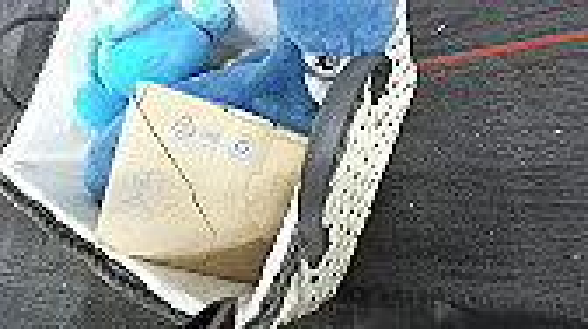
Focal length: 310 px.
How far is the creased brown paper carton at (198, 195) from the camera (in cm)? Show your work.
Actual size ≈ 12.9 cm
Edge pixels: (179, 262), (223, 107)
Apparent size = √((223 - 179)² + (262 - 107)²) = 161 px
Distance = focal length × actual size / apparent size = 310 × 12.9 / 161 = 24.8 cm
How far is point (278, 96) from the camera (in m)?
0.28
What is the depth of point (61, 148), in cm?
39.1
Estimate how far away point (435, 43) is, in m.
0.35
